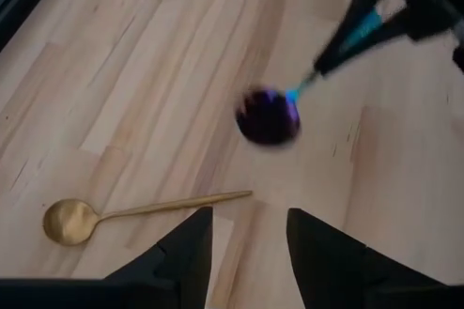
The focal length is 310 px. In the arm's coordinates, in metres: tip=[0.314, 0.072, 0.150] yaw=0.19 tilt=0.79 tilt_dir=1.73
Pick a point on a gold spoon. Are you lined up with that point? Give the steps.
Gold spoon: at (132, 210)
Where the gripper would land, going straight down: (233, 276)
Gap right in the picture ≈ -0.089 m
Gap up in the picture ≈ 0.054 m
Picture right, in the arm's axes = (cos(yaw), sin(yaw)) = (cos(0.19), sin(0.19)) = (0.982, 0.189)
Picture up, in the arm's axes = (-sin(yaw), cos(yaw)) = (-0.189, 0.982)
Move = gap right * picture right + gap up * picture up = -0.089 * (0.982, 0.189) + 0.054 * (-0.189, 0.982) = (-0.098, 0.036) m
Goal = tip + move = (0.314, 0.072) + (-0.098, 0.036) = (0.216, 0.108) m
Distance to move = sqrt((-0.098)^2 + 0.036^2) = 0.104 m
Lined up (within 0.02 m)? 0.104 >= 0.02, so no
